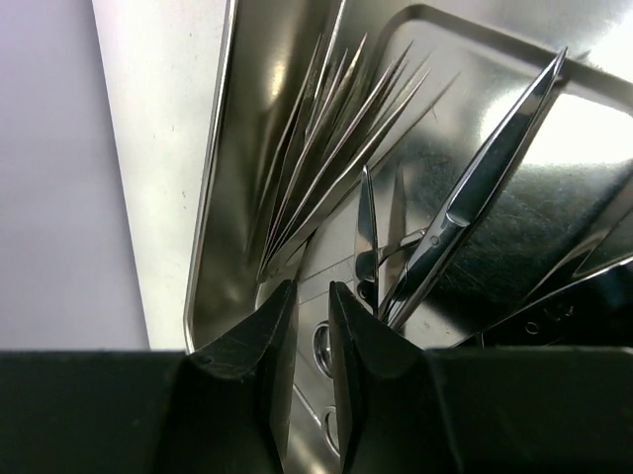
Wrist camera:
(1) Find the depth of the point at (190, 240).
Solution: 12.5 inches.
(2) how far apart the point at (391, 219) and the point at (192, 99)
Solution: 7.4 inches.
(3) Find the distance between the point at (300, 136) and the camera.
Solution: 7.0 inches.
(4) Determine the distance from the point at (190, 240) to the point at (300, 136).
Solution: 7.0 inches.
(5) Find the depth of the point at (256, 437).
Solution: 2.5 inches.
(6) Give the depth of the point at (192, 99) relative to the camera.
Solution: 10.6 inches.
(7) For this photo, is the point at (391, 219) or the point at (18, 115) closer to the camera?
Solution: The point at (391, 219).
